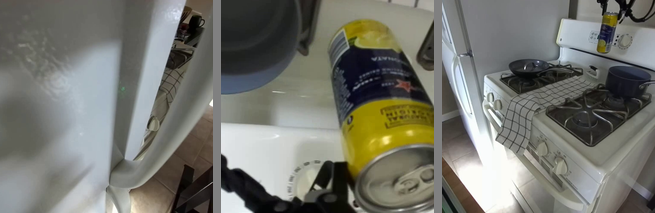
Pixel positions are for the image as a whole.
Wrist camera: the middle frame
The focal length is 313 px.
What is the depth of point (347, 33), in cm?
20.9
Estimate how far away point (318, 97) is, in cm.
49.1
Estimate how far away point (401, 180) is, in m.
0.15
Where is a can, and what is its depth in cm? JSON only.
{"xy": [383, 84], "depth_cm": 16.3}
